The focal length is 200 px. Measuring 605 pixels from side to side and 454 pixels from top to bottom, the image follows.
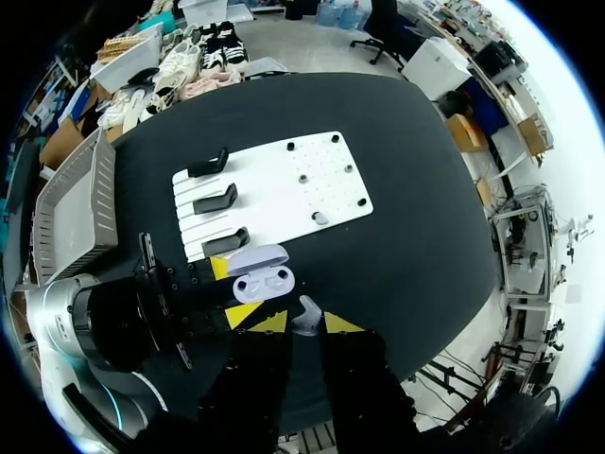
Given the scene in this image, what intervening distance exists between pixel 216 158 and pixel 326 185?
186 millimetres

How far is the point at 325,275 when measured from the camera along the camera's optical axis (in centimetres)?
29.6

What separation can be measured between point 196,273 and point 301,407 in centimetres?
30.8

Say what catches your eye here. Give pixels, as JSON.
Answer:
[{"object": "tiny earbud", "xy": [307, 312]}]

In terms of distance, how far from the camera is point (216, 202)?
24.8 cm

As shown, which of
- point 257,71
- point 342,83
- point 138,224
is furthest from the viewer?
point 257,71

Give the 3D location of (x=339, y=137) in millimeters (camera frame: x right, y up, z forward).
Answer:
(59, 177, 319)

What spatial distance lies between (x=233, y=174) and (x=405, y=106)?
0.44 metres

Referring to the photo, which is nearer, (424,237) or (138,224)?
(138,224)

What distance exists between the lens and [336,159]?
312mm

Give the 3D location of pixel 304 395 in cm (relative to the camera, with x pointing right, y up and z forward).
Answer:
(-0.3, -27.4, 26.5)

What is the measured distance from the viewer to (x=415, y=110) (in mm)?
388

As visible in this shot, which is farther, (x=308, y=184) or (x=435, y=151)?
(x=435, y=151)

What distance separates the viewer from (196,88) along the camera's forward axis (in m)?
0.47

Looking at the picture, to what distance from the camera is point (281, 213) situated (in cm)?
28.6

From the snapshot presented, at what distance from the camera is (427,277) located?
1.088ft

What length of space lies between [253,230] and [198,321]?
15.9 centimetres

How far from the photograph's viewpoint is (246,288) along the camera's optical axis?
0.486 ft
